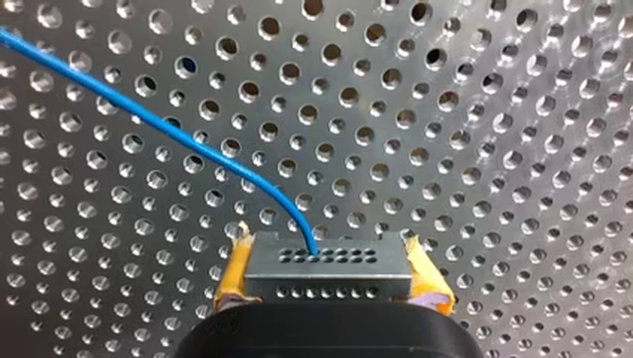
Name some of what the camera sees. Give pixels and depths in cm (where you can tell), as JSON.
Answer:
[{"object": "perforated table", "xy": [484, 112], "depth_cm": 20.7}, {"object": "connector", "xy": [329, 258], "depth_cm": 11.1}, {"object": "blue cable", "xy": [172, 134]}]

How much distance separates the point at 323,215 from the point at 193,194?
65 millimetres

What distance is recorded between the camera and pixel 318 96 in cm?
20.2

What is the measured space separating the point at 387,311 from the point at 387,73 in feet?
0.471

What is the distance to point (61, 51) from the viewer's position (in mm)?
191

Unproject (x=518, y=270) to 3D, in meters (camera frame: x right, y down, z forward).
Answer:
(0.109, 0.043, 0.246)

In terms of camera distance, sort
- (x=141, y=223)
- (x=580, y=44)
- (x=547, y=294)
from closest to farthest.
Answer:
(x=580, y=44), (x=141, y=223), (x=547, y=294)

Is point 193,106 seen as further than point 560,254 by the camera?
No

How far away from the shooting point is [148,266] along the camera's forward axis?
0.785 ft

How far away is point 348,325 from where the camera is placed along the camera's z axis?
7.8 cm

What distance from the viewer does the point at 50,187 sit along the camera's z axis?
0.716ft

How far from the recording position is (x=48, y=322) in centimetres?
25.5

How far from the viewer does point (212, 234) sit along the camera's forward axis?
23.2cm

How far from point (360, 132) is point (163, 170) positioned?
0.315ft

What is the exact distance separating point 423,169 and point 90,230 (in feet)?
0.557

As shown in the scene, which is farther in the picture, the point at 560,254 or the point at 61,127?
the point at 560,254

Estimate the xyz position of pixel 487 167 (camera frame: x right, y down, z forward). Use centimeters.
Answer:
(8.2, -1.2, 21.9)

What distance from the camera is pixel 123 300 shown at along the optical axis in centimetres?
24.9
